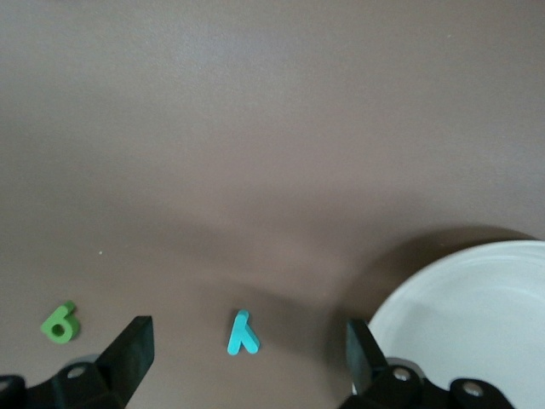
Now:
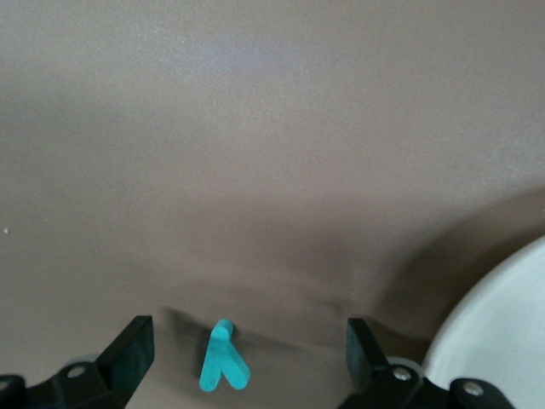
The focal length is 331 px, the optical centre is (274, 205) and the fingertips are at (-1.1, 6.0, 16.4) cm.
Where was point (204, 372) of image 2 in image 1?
[230, 342]
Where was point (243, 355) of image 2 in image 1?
[255, 331]
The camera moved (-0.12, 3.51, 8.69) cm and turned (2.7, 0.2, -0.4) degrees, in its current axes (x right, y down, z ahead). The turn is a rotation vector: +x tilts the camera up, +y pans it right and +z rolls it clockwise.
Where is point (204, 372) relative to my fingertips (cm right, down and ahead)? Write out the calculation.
Same point in image 1: (230, 342)
Lens distortion: small
With the camera's turn undone = (230, 342) rotated by (-2.7, -0.2, 0.4) degrees = (227, 360)
Disparity in x = 227 - 204 = 23 px
Pixels from centre = 227 - 274 = -47 px
Depth = (focal length * move right - pixels from centre * move ahead) / disparity = (331 * (-0.12) - (-47) * 8.69) / 23 = (-39.72 - (-408.43)) / 23 = 368.71 / 23 = 16.0 cm
Right of the camera = (x - centre x) * depth / focal length = (204 - 274) * 16.0 / 331 = -3.4 cm
Down from the camera = (y - centre y) * depth / focal length = (372 - 205) * 16.0 / 331 = 8.1 cm
Offset = (right, down, depth) - fingertips = (-3.4, 8.1, 16.0) - (-1.1, 6.0, 16.4) = (-2.3, 2.1, -0.4) cm
Would the fingertips close on that exact spot? no
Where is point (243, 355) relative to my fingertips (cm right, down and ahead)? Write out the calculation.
Same point in image 1: (255, 331)
Lens distortion: small, but the parallax is too slight for a reliable depth
Estimated depth: about 16.1 cm
Right of the camera = (x - centre x) * depth / focal length = (243 - 274) * 16.1 / 331 = -1.5 cm
Down from the camera = (y - centre y) * depth / focal length = (355 - 205) * 16.1 / 331 = 7.3 cm
Offset = (right, down, depth) - fingertips = (-1.5, 7.3, 16.1) - (-1.1, 6.0, 16.4) = (-0.4, 1.3, -0.3) cm
Would the fingertips close on that exact spot? maybe
